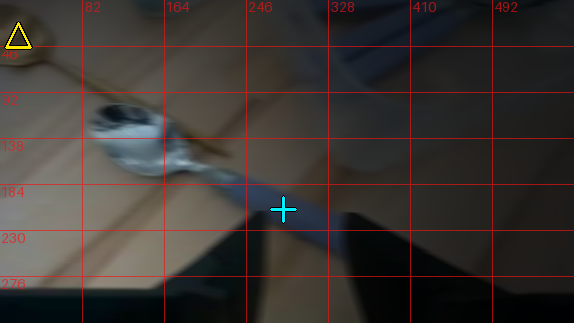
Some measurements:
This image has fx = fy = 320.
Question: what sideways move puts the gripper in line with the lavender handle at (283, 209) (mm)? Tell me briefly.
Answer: Should be 9mm left.

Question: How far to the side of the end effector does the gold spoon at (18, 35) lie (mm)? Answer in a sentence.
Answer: I'd say 171mm left.

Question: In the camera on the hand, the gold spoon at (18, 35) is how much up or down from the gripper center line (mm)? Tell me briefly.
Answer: Roughly 68mm up.

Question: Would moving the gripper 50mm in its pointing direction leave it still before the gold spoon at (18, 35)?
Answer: yes

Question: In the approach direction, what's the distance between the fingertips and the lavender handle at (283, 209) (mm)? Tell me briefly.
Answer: Close to 53mm.

